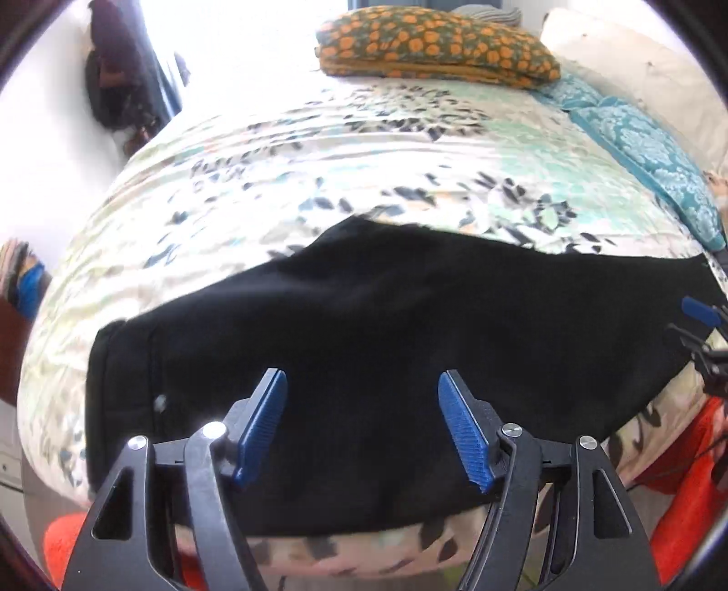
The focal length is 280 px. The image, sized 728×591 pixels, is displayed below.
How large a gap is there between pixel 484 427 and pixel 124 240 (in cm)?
53.7

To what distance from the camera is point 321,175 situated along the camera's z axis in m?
0.368

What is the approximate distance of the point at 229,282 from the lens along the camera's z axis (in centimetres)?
22.1

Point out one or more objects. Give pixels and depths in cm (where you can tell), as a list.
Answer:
- white pillow (637, 59)
- floral bedspread (318, 172): 37.3 cm
- teal patterned blanket (645, 150)
- orange-and-green patterned pillow (436, 43)

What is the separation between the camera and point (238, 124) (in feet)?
1.809

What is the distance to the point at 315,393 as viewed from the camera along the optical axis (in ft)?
0.604

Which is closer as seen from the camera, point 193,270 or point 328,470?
point 328,470

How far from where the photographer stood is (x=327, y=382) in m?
0.189

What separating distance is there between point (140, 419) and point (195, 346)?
7.6 centimetres

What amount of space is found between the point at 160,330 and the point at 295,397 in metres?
0.122

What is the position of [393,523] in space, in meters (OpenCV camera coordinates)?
(0.021, 0.144, 0.139)

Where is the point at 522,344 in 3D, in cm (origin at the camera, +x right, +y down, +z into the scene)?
(13.4, 3.6, 20.3)

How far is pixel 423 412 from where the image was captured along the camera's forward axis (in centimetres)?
17.9

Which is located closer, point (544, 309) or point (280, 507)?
point (280, 507)

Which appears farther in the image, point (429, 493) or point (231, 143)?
point (231, 143)

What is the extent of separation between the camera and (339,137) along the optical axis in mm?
440

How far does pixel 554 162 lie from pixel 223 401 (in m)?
0.649

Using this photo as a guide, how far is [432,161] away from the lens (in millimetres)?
388
